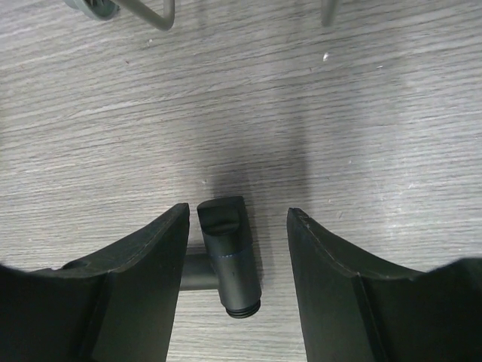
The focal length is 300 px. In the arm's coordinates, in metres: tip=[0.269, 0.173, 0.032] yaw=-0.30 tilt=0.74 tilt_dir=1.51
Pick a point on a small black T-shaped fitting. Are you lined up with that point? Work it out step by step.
Small black T-shaped fitting: at (230, 260)
Going straight down, the gripper lands at: (236, 216)
Gap right in the image ≈ -0.001 m
Gap up in the image ≈ -0.020 m
Image right, in the arm's axes = (cos(yaw), sin(yaw)) = (cos(-0.30), sin(-0.30)) = (0.955, -0.296)
Image up, in the arm's axes = (-sin(yaw), cos(yaw)) = (0.296, 0.955)
Move = gap right * image right + gap up * image up = -0.001 * (0.955, -0.296) + (-0.020) * (0.296, 0.955) = (-0.007, -0.019) m
Target = tip + move = (0.269, 0.173) + (-0.007, -0.019) = (0.262, 0.154) m
Distance to move = sqrt((-0.007)^2 + (-0.019)^2) = 0.02025 m
Lined up (within 0.02 m)? 0.02025 >= 0.02, so no
